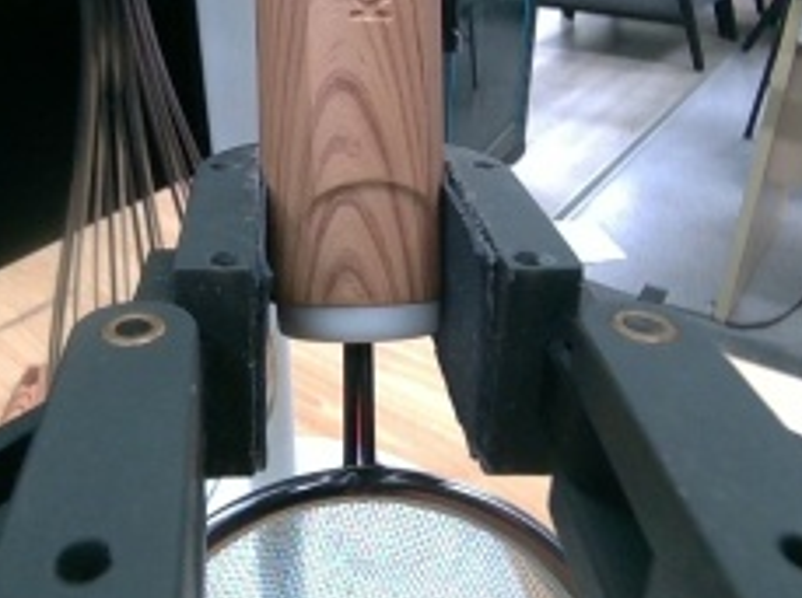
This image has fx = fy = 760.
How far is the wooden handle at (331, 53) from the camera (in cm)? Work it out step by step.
Physical span: about 2.3 cm
Opposite edges: (262, 55), (441, 52)
Span in pixels = sqrt((441 - 262)^2 + (55 - 52)^2) = 179 px
Depth = focal length * physical span / span in pixels = 760 * 2.3 / 179 = 9.8 cm
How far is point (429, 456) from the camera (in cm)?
41.6
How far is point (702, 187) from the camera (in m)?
2.122
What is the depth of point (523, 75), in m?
2.261
